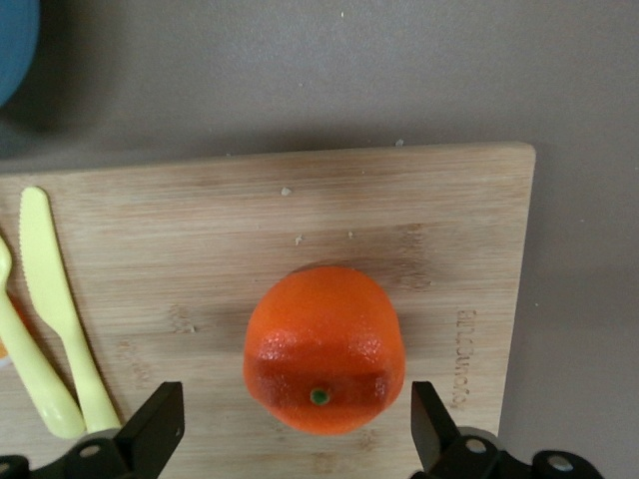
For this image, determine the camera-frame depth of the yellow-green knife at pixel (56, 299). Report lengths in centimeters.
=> 20.1 centimeters
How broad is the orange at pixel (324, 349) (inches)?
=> 2.7 inches
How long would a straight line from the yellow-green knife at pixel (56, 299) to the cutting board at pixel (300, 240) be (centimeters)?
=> 13.3 centimeters
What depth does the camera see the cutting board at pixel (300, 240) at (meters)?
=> 0.191 meters
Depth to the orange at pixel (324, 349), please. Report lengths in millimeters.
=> 149 millimeters
